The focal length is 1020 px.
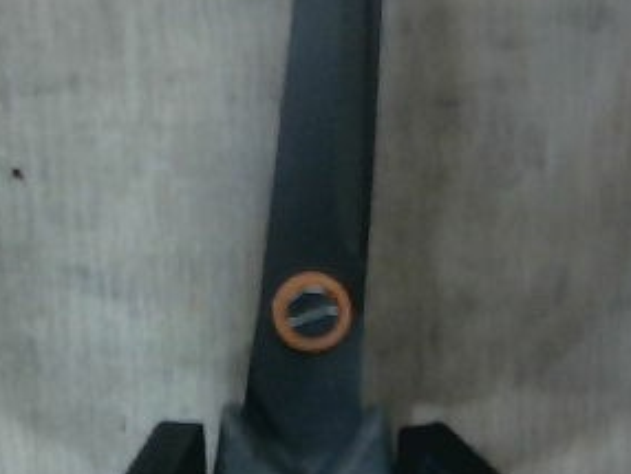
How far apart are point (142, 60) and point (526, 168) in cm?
5.7

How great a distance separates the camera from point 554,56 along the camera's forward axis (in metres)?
0.144

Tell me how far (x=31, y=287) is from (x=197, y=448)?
0.039 m

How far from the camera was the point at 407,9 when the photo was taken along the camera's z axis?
14.1 centimetres

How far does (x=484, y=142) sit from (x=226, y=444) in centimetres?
5.5

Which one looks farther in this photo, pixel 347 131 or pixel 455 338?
pixel 455 338

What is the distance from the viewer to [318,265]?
0.438ft

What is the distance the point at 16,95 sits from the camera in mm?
142

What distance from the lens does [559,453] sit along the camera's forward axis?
0.531 feet

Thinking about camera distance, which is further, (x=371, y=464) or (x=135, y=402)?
(x=135, y=402)

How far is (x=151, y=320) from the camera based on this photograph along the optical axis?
15.2 centimetres

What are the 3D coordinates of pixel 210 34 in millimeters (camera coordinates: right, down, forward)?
(-15, -28, 140)

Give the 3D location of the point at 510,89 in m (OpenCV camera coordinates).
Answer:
(0.028, -0.021, 0.145)

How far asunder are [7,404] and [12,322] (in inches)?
0.51

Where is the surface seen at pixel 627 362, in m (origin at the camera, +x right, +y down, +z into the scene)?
(0.046, 0.018, 0.159)

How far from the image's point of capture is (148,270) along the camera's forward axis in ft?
0.491

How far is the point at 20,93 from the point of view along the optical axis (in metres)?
0.142

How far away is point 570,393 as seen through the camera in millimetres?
159
